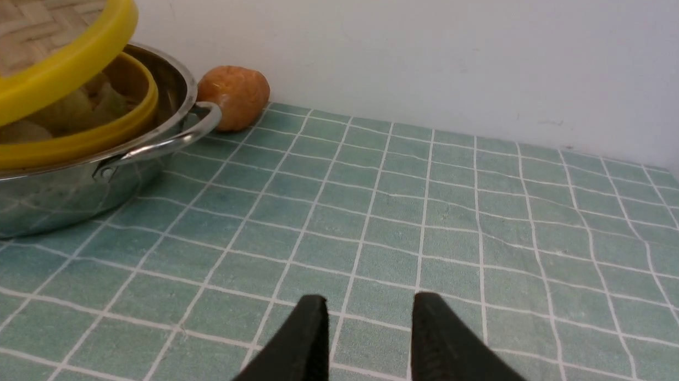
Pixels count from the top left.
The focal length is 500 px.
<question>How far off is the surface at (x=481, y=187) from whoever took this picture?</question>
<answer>19.6 in</answer>
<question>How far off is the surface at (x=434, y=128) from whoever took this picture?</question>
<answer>23.7 in</answer>
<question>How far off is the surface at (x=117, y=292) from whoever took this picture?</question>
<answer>13.3 in</answer>
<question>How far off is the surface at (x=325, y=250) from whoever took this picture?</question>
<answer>15.5 in</answer>
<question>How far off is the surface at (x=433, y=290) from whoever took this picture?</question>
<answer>14.4 in</answer>
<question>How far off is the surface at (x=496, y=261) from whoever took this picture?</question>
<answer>15.8 in</answer>
